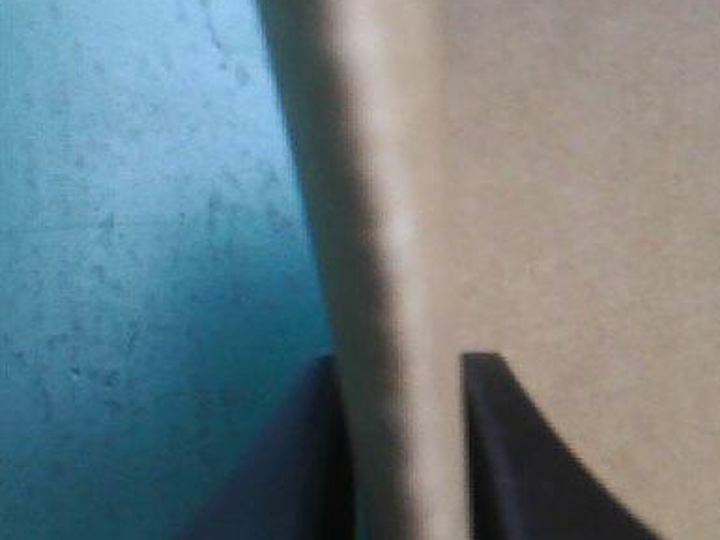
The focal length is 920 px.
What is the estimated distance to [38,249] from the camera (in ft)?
0.956

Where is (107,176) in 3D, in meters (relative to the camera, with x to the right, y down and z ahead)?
(-0.081, -0.030, 0.299)

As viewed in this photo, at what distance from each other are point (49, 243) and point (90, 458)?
0.066 meters

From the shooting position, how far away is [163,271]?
0.983 feet

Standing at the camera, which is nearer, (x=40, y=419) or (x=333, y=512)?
(x=333, y=512)

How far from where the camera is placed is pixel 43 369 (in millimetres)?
287

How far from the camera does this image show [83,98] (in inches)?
11.84

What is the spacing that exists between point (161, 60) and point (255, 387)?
0.370 ft

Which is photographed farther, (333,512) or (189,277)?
(189,277)

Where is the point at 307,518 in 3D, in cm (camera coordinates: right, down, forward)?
(-0.4, 2.1, 8.3)

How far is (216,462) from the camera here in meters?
0.295

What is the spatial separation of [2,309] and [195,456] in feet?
0.240

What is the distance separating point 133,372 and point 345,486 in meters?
0.203

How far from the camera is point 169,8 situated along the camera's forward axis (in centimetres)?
31.1

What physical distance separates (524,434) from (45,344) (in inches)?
8.78

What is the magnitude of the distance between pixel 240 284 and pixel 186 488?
6.4 cm

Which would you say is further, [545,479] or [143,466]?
[143,466]

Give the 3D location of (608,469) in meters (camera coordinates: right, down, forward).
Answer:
(0.058, 0.046, 0.219)

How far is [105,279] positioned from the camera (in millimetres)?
295

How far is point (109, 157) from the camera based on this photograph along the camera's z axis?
0.985 ft

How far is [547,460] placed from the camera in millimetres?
90
